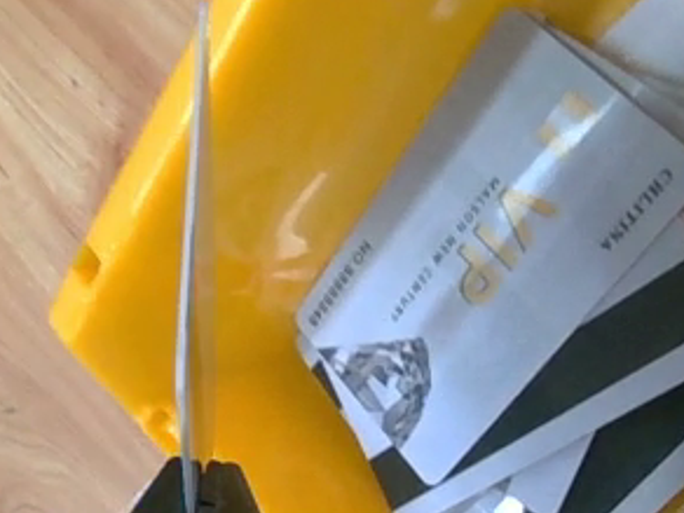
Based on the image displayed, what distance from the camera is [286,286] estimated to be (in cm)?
22.7

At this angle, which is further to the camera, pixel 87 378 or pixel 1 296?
pixel 1 296

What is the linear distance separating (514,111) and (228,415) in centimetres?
8.9

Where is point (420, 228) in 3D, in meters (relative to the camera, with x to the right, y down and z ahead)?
(0.016, -0.005, 0.216)

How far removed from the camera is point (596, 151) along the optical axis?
194 millimetres

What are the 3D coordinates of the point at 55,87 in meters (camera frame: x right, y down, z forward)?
(-0.088, -0.051, 0.305)

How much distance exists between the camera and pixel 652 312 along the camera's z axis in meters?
0.187

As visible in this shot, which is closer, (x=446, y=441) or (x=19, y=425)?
(x=446, y=441)

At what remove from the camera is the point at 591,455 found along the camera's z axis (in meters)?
0.198

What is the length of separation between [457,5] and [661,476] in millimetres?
95

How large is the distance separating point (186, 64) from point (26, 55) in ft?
0.541

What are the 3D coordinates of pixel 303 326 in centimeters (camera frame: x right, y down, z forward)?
(-1.0, 1.7, 23.6)

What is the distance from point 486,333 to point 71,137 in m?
0.155

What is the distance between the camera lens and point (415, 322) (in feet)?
0.713

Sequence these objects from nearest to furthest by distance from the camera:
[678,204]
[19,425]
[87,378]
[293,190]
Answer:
1. [678,204]
2. [293,190]
3. [87,378]
4. [19,425]

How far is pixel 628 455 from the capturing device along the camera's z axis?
193 mm

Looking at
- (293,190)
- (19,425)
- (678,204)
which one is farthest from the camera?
(19,425)

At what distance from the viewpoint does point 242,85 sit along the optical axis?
0.560 feet

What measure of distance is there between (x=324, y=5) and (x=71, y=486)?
0.197m

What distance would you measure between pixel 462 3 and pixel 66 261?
6.30 inches

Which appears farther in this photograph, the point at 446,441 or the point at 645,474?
the point at 446,441

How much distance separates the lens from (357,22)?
0.589ft

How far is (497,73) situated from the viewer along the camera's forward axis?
20.6 cm
